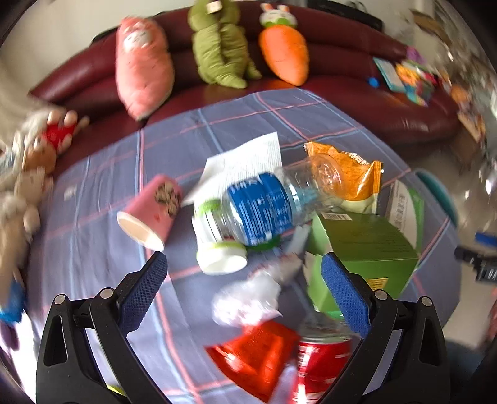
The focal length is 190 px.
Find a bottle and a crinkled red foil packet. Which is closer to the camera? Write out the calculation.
Bottle: at (256, 209), depth ≈ 16.2 cm
Crinkled red foil packet: at (252, 359), depth ≈ 13.1 cm
Comparison: 13.1 < 16.2
Answer: crinkled red foil packet
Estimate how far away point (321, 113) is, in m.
0.438
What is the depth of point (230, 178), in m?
0.260
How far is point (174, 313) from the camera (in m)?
0.194
